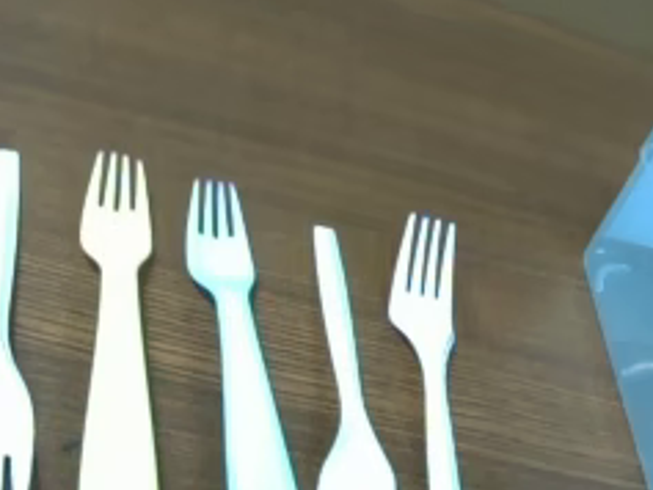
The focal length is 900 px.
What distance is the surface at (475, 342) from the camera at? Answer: 14.2 inches, roughly.
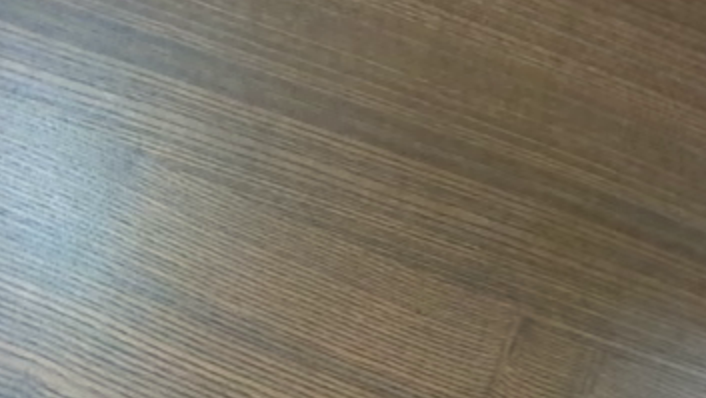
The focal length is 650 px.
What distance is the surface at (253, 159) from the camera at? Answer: 10.3 inches, roughly.
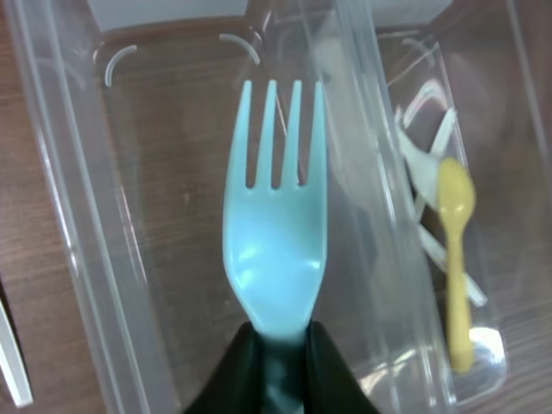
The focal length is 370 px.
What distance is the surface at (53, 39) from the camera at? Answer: 9.0 inches, roughly.
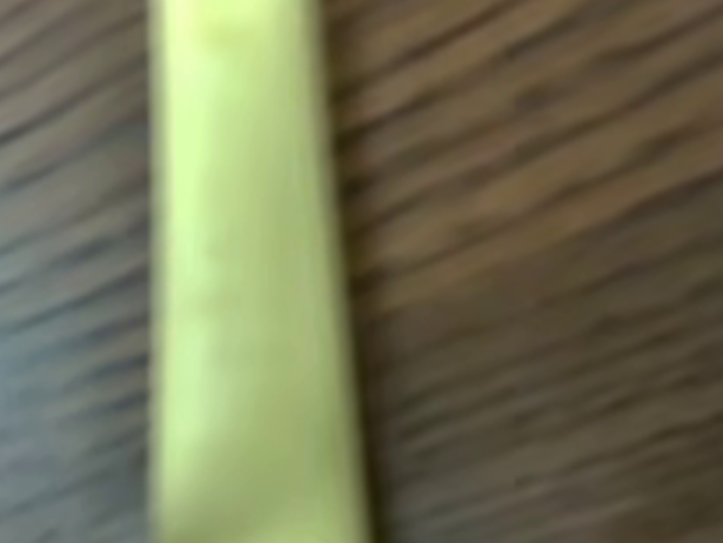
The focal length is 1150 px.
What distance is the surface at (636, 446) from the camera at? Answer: 3.9 inches, roughly.
